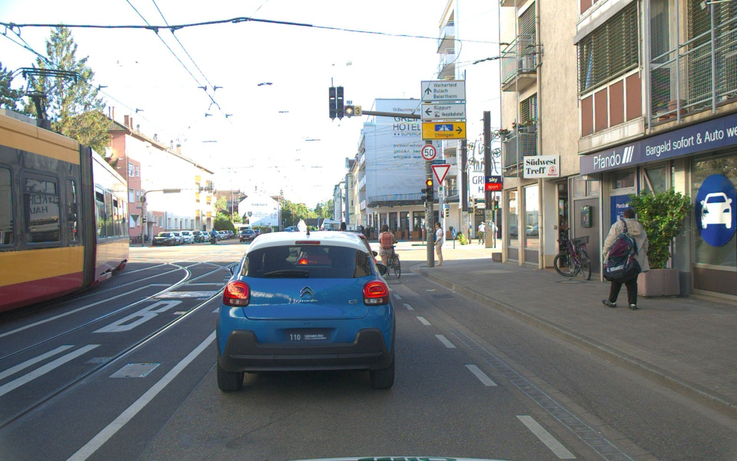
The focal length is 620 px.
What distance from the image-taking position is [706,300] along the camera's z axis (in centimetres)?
1066

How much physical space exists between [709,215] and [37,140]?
39.4ft

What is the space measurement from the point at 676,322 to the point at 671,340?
1128mm

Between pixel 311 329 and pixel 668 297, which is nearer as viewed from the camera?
pixel 311 329

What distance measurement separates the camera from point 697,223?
11.4 metres

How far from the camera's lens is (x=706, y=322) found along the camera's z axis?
8560 millimetres

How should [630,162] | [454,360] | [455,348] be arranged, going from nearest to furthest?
1. [454,360]
2. [455,348]
3. [630,162]

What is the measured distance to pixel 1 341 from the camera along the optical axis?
864 cm

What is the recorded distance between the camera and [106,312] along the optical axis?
38.5 feet

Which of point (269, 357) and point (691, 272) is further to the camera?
point (691, 272)

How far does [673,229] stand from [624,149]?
7.34 ft

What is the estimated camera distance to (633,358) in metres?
6.78

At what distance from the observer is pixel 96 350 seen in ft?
26.2

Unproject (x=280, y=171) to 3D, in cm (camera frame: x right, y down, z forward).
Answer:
(-661, -372, 4371)

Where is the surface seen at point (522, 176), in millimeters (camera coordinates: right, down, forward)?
(5012, -1623, 20971)

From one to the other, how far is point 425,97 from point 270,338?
18.8m

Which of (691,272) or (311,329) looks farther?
(691,272)

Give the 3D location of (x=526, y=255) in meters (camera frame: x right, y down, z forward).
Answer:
(5.18, 0.93, 21.08)

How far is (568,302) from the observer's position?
11.3 m

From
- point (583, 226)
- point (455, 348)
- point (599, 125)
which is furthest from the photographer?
point (583, 226)

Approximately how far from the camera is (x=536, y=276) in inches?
654

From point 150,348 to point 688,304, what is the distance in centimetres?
845

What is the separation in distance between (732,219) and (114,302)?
11870mm
